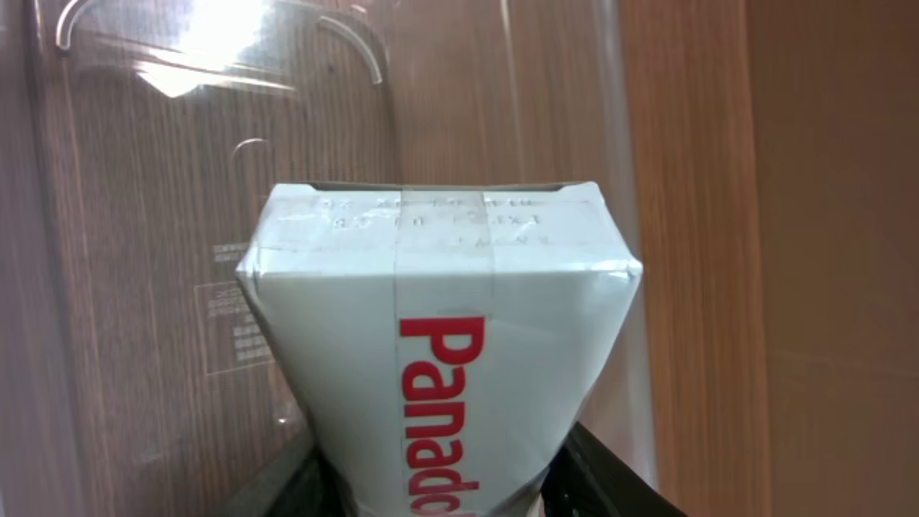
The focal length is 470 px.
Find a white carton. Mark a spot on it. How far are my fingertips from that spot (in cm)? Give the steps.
Where the fingertips would meet: pixel (454, 428), depth ≈ 9.5 cm
White carton: pixel (438, 296), depth ≈ 5.9 cm
Ahead = object depth - fingertip depth = 5.9 - 9.5 = -3.6 cm
Right of the fingertips ≈ -0.2 cm
Down from the fingertips ≈ -3.0 cm
Distance = √(ahead² + right² + down²) = √((-3.6)² + (-0.2)² + (-3.0)²) = 4.7 cm
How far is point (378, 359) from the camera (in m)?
0.06
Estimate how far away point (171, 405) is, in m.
0.15
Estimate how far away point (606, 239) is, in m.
0.06
